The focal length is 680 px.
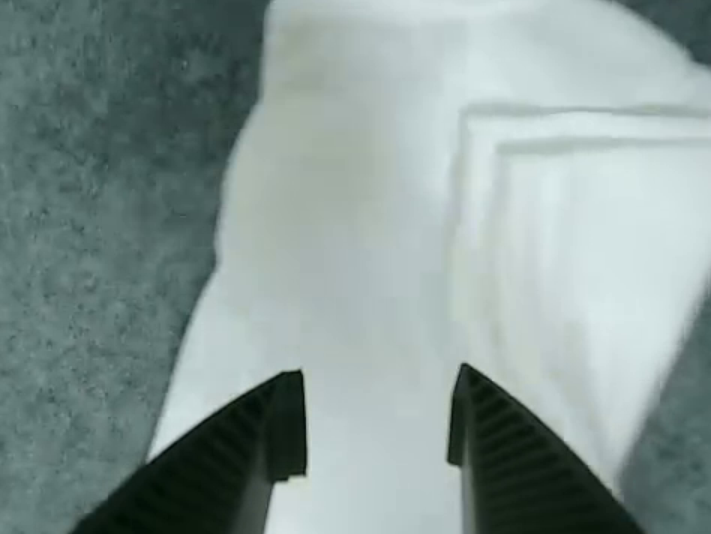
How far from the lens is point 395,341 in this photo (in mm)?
215

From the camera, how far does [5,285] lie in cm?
23.5

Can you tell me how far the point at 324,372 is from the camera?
0.221 meters

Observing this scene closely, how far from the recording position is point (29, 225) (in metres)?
0.231

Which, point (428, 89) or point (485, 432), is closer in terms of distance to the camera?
point (485, 432)

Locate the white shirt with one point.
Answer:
(468,212)

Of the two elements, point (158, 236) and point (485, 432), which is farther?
point (158, 236)

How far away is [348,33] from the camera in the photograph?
20.5cm

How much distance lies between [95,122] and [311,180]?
75 millimetres

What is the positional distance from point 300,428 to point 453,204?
0.344 ft

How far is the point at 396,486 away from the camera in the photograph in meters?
0.222

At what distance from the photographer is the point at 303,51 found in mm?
208

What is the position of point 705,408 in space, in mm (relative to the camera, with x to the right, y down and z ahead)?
(104, 42, 204)

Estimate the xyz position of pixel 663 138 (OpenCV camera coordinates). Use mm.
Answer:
(88, -37, 195)

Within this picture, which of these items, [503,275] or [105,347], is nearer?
[503,275]

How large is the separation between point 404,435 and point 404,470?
0.039ft

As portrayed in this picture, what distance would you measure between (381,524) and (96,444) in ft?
0.340

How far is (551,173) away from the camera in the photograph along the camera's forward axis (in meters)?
0.201
